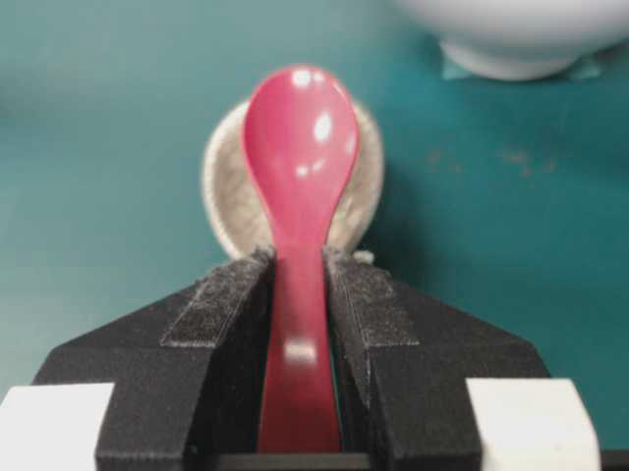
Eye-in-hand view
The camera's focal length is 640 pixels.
In the actual world, the bowl @ (x=510, y=55) is how far from the spot at pixel (x=608, y=226)?
73 mm

in the picture how much farther away the spot at pixel (x=142, y=129) is than the bowl @ (x=510, y=55)
It's 45 mm deeper.

Less than 210 mm between the lens and the spot at pixel (x=181, y=143)?
nope

Pick the nearer of the spot at pixel (x=620, y=88) and the spot at pixel (x=107, y=294).
The nearer one is the spot at pixel (x=107, y=294).

depth from camera for the spot at pixel (x=608, y=226)
It's about 231 mm away.

